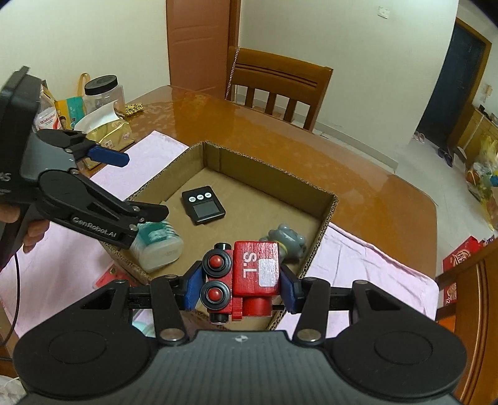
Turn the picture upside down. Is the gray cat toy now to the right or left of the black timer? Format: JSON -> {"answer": "left"}
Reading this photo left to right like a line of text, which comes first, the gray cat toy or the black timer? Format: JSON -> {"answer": "the black timer"}
